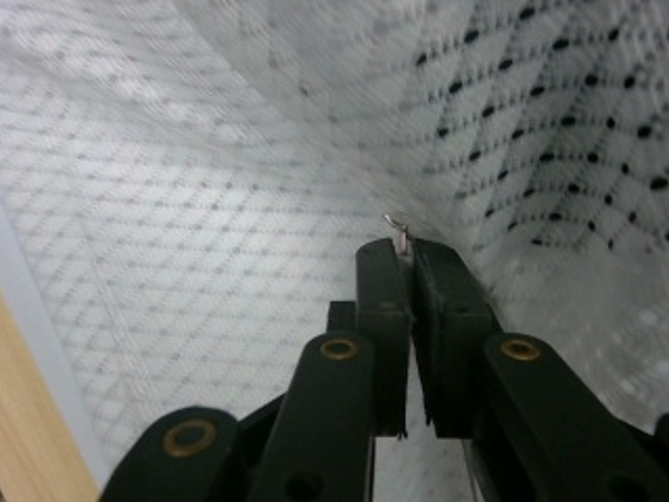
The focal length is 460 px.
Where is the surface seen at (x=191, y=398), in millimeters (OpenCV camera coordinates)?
(-43, 45, 140)

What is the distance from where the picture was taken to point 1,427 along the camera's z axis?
15.4 centimetres

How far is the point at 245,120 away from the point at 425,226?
0.059 metres

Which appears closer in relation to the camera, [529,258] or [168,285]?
[529,258]

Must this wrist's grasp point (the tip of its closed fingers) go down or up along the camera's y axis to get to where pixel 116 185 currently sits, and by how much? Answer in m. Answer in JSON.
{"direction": "up", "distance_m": 0.026}

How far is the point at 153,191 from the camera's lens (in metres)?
0.134

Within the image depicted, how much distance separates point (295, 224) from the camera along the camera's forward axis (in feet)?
0.384

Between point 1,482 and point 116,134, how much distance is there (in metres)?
0.119

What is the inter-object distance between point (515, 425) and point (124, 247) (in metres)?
0.120

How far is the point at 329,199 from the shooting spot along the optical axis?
114mm

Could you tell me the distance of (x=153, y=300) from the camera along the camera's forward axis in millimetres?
139

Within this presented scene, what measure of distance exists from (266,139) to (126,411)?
93 millimetres

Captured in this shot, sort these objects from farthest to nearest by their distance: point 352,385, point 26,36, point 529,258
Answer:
1. point 26,36
2. point 529,258
3. point 352,385

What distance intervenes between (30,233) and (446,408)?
0.133 m

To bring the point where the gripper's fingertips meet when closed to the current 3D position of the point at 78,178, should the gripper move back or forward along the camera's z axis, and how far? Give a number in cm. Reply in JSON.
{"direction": "forward", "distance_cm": 2.7}

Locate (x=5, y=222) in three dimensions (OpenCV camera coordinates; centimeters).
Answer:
(-10.3, -0.9, 14.9)

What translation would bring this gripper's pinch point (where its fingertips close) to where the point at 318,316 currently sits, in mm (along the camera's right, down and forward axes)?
(-20, 11, 10)

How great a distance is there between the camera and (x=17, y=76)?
0.139 m

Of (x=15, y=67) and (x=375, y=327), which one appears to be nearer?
(x=375, y=327)

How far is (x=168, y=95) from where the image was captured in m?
0.128

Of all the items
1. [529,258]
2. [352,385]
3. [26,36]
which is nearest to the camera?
[352,385]

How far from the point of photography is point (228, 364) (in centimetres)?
13.8

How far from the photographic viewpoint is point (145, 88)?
130mm

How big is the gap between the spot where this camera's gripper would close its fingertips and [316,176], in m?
0.032

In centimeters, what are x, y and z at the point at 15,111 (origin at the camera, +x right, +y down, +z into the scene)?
(-9.4, -4.1, 14.0)

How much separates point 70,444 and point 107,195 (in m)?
0.082

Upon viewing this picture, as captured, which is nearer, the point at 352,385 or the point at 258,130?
the point at 352,385
